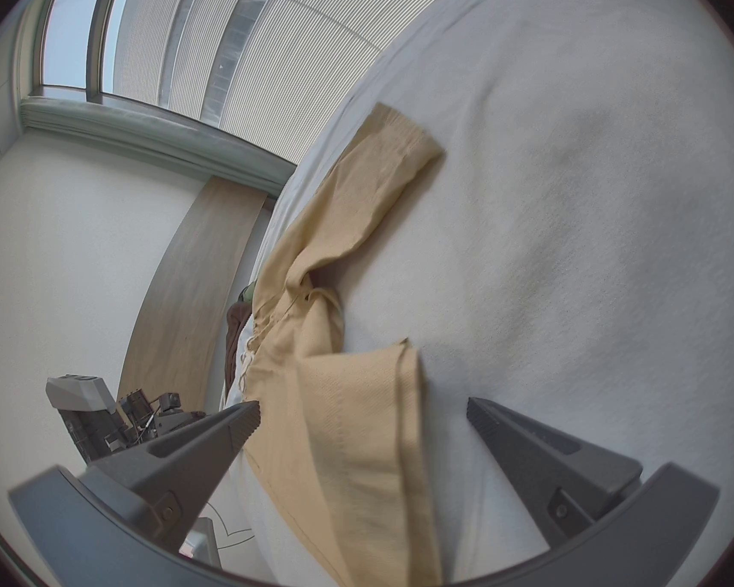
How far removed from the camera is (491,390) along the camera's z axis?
0.238 ft

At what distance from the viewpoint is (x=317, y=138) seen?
2.969 ft

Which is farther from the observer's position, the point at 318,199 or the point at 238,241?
the point at 238,241

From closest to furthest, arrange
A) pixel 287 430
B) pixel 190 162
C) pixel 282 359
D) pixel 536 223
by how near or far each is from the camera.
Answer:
pixel 536 223, pixel 287 430, pixel 282 359, pixel 190 162

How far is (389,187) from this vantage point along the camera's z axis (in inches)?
5.87

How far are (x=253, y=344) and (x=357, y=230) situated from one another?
1.097 feet

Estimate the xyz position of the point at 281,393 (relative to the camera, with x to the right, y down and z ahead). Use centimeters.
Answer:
(-10.9, 12.8, 25.9)

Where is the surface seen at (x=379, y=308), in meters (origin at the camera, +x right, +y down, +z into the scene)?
(0.008, 0.010, 0.147)

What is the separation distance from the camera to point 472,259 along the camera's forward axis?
9.6 centimetres

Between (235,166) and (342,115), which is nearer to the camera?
(342,115)

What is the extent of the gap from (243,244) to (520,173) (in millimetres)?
1295

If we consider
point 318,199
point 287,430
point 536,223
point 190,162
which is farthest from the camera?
point 190,162

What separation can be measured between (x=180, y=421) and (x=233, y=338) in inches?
13.77

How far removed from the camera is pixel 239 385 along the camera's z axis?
1.237 ft

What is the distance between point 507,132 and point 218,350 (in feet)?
3.785

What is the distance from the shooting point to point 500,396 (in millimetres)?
69

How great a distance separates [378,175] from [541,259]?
0.162m

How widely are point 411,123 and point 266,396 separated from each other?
1.311 ft

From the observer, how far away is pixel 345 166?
287 mm

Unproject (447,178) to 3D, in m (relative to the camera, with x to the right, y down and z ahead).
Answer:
(0.050, -0.070, 0.123)

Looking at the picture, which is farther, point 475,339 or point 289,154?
point 289,154

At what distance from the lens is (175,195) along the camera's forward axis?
0.999 m

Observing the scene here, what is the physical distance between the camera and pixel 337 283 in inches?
8.24
